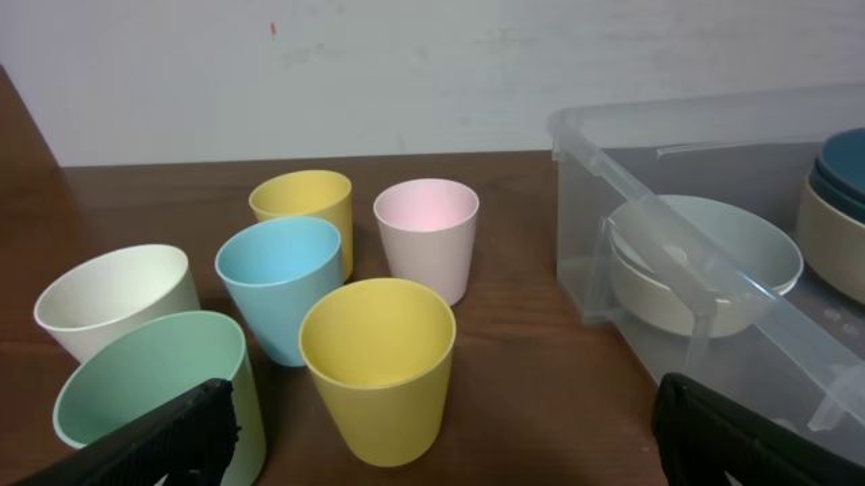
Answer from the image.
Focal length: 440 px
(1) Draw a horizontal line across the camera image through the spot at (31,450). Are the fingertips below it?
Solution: No.
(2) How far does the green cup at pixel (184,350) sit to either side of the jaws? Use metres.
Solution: It comes to 0.133 m to the left.
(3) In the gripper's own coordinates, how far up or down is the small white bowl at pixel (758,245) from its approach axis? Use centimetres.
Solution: Move the gripper 6.0 cm down.
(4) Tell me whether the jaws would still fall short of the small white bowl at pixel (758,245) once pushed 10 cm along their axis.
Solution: yes
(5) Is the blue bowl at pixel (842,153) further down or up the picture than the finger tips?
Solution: The blue bowl at pixel (842,153) is further up in the picture.
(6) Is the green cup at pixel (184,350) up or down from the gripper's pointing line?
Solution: In the end effector's frame, pointing straight at the green cup at pixel (184,350) requires the gripper to move down.
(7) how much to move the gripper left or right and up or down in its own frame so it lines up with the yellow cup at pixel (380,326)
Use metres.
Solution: It's 0.031 m to the left and 0.081 m down in the gripper's frame.
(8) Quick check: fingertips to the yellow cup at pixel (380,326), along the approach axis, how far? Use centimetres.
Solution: 13.5 cm or so.
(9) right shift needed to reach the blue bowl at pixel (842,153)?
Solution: yes
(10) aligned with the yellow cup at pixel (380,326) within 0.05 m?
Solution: no
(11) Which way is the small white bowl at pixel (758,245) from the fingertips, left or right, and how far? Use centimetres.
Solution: From here, 22.3 cm to the right.
